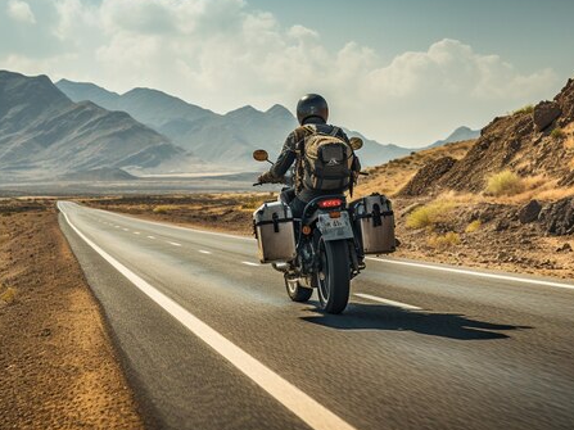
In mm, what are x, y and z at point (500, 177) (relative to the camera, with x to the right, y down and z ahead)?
(7512, -1317, 21380)

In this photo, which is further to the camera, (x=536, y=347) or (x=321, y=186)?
(x=321, y=186)

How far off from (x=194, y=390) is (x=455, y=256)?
11.1m

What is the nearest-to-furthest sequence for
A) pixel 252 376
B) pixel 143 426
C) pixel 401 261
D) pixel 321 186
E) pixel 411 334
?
pixel 143 426 → pixel 252 376 → pixel 411 334 → pixel 321 186 → pixel 401 261

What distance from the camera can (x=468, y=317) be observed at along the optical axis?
6464 millimetres

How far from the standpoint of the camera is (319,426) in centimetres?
332

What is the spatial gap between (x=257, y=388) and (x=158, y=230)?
83.9 feet

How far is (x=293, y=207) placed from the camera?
7.29 m

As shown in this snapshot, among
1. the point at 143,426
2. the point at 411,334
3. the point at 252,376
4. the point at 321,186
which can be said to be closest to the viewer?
the point at 143,426

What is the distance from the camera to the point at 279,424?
340 cm

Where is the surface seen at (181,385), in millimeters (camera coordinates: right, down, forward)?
(-755, 1224, 4219)

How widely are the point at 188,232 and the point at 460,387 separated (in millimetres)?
23210

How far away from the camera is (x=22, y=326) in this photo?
717 cm

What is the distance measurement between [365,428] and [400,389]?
2.45 ft

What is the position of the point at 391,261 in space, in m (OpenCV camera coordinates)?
(2.24, 1.00, 12.97)

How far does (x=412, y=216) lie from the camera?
1951 cm

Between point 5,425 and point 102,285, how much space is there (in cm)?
692

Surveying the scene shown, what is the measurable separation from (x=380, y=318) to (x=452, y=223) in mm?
12267

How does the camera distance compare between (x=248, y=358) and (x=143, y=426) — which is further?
(x=248, y=358)

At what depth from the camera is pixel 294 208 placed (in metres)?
7.27

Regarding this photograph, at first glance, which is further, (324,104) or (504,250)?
(504,250)

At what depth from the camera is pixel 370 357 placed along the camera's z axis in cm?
481

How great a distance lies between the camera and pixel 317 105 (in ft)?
24.2
